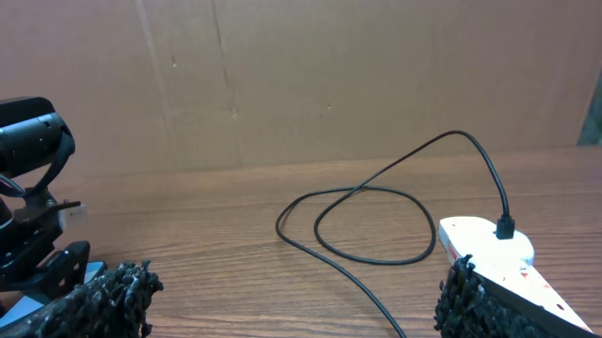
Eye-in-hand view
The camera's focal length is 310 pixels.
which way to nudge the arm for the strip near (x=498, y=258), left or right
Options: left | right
right
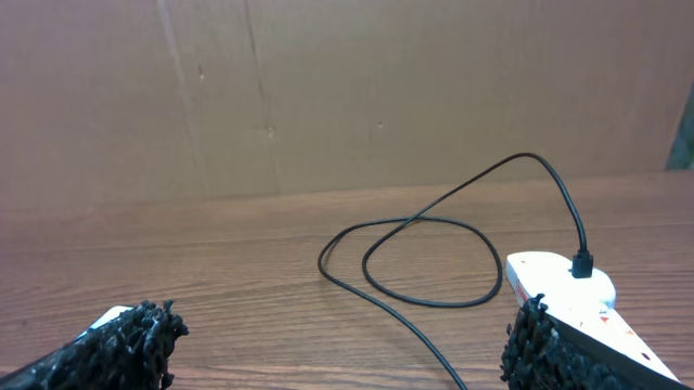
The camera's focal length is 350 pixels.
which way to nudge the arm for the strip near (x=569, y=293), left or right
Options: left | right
right
